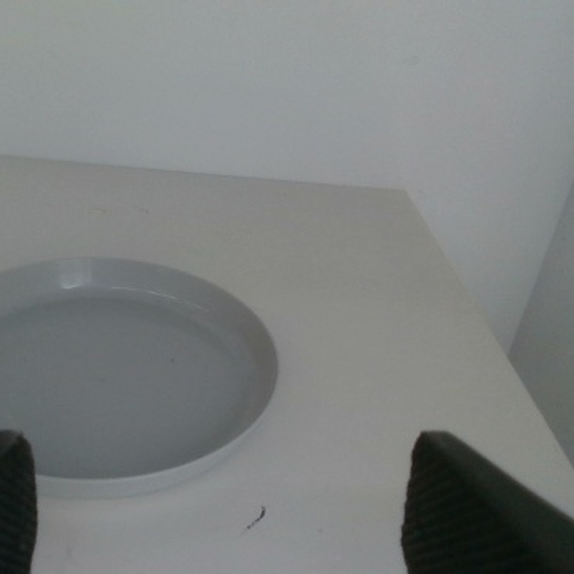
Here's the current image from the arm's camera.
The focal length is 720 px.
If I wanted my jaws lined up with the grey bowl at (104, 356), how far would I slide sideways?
left: 2.2 inches

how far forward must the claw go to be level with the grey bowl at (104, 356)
approximately 10.4 inches

